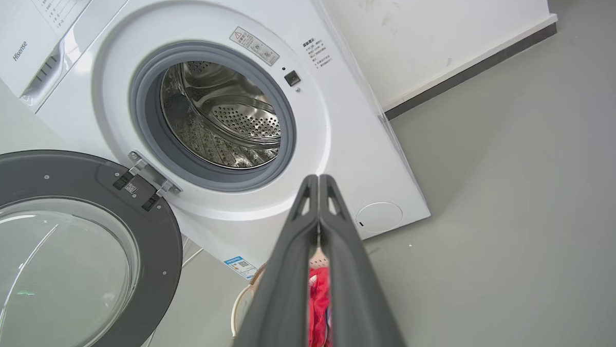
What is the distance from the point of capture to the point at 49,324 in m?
0.453

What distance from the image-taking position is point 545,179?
54.2 centimetres

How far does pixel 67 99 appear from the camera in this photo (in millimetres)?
493

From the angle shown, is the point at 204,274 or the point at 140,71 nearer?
the point at 140,71

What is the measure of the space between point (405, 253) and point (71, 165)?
0.748m

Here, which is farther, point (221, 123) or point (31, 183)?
point (221, 123)

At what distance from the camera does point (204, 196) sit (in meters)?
0.652

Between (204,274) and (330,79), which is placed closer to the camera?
(330,79)

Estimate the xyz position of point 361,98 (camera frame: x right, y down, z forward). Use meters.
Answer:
(0.096, -0.133, 0.447)

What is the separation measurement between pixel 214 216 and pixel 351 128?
42.6 centimetres

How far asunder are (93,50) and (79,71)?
0.058 meters

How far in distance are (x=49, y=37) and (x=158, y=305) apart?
22.66 inches

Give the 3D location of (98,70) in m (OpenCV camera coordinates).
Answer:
(-0.386, -0.189, 0.460)

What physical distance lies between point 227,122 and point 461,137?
79.7 cm

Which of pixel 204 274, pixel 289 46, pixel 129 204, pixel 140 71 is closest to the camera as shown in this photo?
pixel 289 46

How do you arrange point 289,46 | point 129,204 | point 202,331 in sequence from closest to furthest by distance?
point 289,46 < point 129,204 < point 202,331

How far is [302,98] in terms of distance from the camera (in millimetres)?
475

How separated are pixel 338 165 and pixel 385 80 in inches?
25.31

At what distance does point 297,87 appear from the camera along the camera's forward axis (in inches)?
18.18

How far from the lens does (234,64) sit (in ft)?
1.455

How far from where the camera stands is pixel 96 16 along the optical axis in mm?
400

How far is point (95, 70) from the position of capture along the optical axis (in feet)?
1.492

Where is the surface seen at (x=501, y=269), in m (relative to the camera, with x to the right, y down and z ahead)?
(0.378, 0.187, 0.479)
